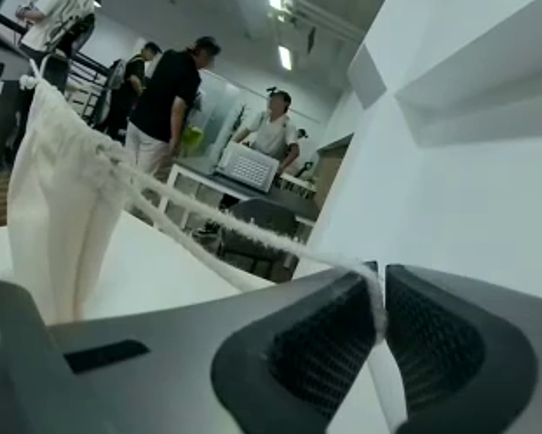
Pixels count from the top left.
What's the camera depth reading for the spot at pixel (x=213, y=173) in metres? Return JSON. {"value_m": 2.2}
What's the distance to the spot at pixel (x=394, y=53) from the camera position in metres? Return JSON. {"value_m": 0.7}
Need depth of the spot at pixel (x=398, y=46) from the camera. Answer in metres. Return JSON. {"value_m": 0.7}
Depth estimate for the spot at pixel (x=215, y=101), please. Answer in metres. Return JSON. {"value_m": 6.3}
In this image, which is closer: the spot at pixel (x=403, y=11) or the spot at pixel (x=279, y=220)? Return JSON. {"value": "spot at pixel (x=403, y=11)"}
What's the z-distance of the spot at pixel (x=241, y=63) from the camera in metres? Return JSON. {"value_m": 5.8}
